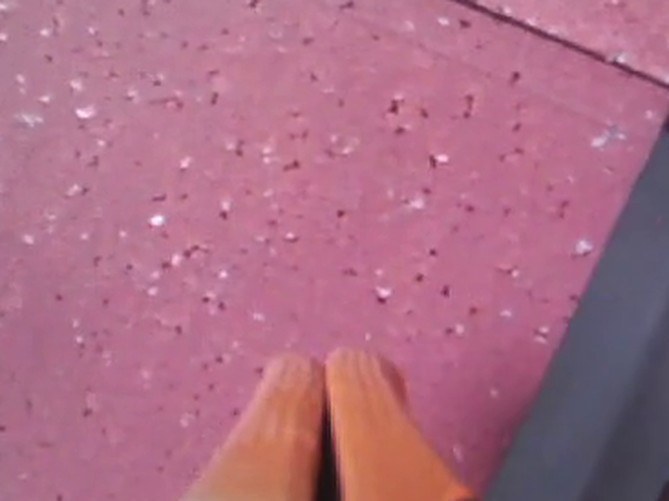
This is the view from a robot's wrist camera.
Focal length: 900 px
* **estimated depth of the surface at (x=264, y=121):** 157 mm
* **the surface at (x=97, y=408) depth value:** 164 mm
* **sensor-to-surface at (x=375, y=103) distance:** 153 mm
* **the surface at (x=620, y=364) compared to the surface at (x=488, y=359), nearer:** the surface at (x=488, y=359)
